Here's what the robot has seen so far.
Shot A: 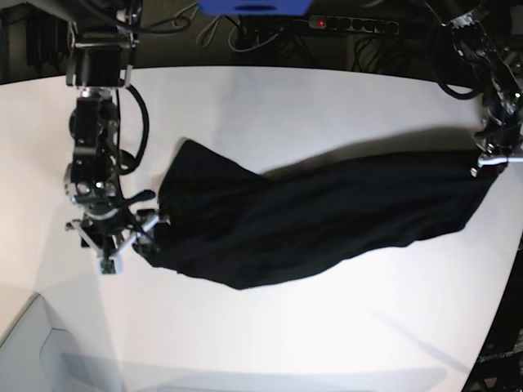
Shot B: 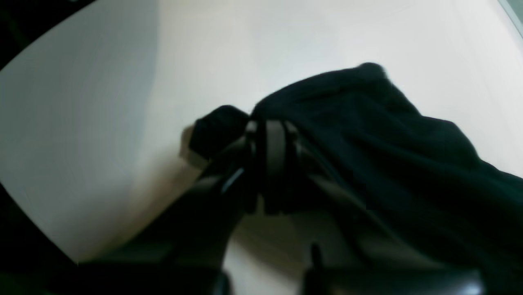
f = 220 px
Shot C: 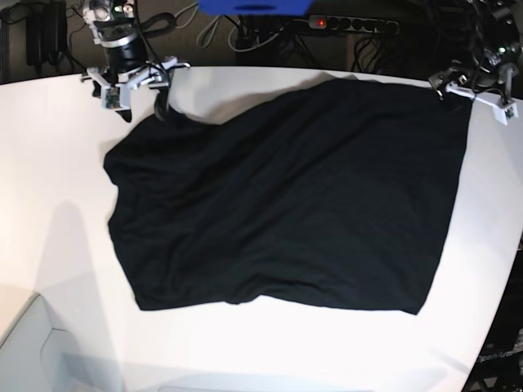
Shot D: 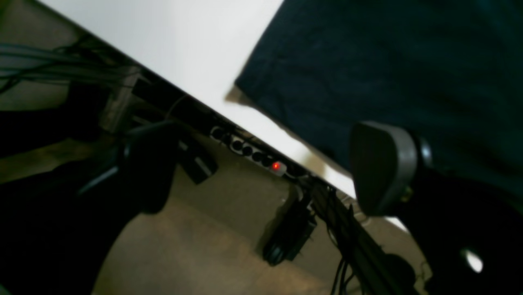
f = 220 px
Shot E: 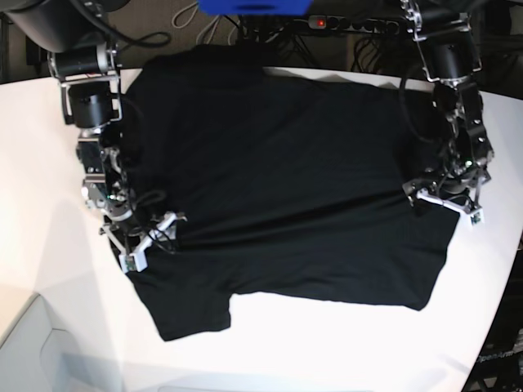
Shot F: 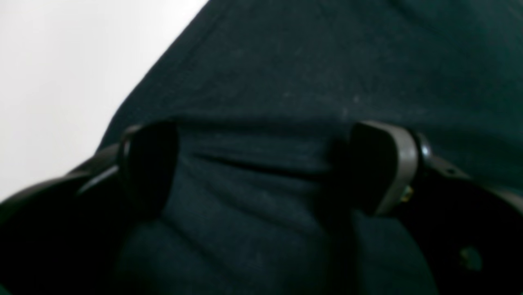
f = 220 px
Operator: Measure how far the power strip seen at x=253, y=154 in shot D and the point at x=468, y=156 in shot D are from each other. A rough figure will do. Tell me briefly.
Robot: 69 cm
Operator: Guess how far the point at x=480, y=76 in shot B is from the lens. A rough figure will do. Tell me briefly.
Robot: Estimated at 29 cm.
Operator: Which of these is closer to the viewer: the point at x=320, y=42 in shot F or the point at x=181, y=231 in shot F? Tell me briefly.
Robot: The nearer one is the point at x=181, y=231 in shot F.
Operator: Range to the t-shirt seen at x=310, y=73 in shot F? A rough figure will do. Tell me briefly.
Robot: Around 11 cm.
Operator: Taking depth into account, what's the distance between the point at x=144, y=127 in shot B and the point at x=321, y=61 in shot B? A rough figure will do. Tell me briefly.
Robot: roughly 18 cm
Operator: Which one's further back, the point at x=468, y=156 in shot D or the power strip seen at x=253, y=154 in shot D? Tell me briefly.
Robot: Probably the power strip seen at x=253, y=154 in shot D.
